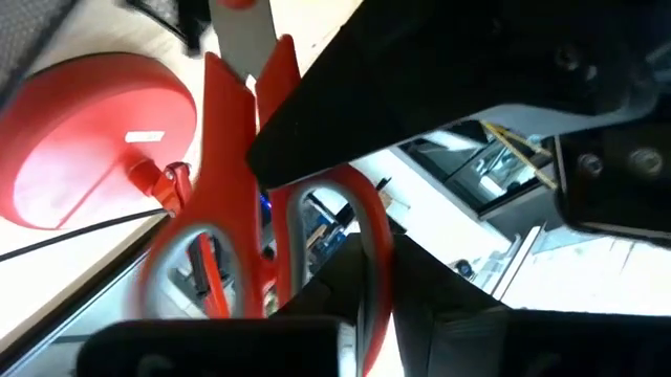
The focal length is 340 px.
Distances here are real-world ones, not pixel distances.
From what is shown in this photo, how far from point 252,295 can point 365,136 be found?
69 millimetres

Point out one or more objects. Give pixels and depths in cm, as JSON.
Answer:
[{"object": "blade", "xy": [241, 30], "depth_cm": 11.6}]

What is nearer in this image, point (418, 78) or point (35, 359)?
point (418, 78)

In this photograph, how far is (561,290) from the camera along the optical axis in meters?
3.420

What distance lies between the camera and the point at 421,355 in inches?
2.59

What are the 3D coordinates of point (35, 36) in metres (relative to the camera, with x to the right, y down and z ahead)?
(-0.159, -0.079, 0.174)

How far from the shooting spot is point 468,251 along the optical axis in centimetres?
473.3

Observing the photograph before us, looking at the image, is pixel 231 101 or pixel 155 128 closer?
pixel 231 101

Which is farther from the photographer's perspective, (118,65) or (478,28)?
(118,65)

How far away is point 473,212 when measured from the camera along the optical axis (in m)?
4.612

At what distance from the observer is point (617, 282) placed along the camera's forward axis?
10.064 feet

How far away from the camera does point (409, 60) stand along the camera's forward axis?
0.246ft

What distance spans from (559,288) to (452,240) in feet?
4.991

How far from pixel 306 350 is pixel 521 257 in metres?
4.553

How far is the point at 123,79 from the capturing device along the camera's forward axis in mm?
212

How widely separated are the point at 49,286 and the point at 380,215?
1.295 ft

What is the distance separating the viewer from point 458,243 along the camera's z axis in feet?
15.603

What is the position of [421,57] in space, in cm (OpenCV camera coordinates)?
(1.8, -2.9, 7.4)
